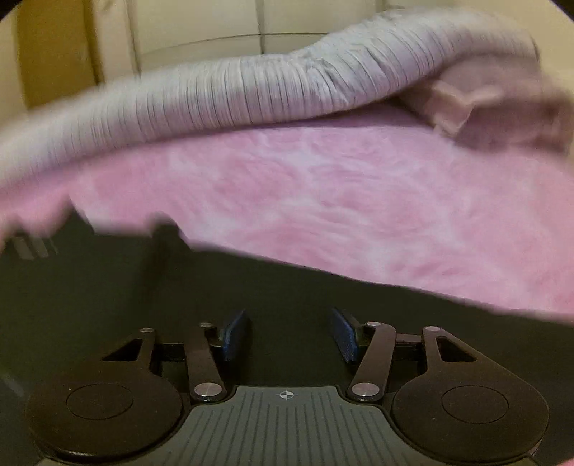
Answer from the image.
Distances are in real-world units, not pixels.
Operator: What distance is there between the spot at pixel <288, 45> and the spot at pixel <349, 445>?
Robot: 62.8 inches
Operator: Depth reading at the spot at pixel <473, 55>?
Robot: 11.0 inches
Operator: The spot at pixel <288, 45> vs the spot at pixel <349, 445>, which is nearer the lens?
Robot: The spot at pixel <349, 445>
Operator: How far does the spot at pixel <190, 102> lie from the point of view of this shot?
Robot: 13.2 inches
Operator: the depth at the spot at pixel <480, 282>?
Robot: 7.1 inches
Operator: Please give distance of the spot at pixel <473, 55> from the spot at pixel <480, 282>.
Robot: 15.6 inches
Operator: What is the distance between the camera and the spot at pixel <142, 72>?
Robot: 45.4 inches
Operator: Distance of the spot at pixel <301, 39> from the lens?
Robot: 44.4 inches
